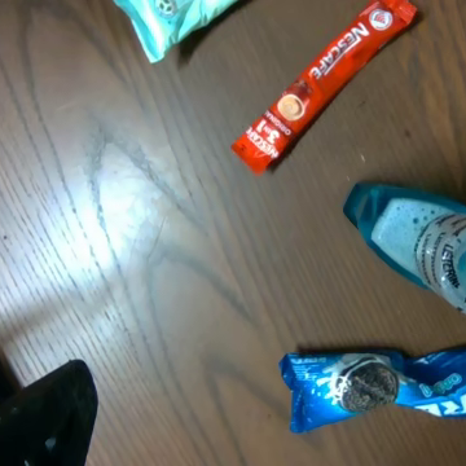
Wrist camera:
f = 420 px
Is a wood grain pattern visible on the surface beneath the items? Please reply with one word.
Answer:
Yes
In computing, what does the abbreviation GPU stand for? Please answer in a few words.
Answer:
Graphics processing unit
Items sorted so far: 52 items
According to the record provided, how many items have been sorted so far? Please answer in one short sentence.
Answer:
A total of 52 items have been sorted so far.
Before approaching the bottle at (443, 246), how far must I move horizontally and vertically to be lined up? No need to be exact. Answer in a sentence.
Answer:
Translate 5 cm right and 1 cm up.
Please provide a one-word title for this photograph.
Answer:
Tabletop
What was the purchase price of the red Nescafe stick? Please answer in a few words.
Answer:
The photo cannot show that.
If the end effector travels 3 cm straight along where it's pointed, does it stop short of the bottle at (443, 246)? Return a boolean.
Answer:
True
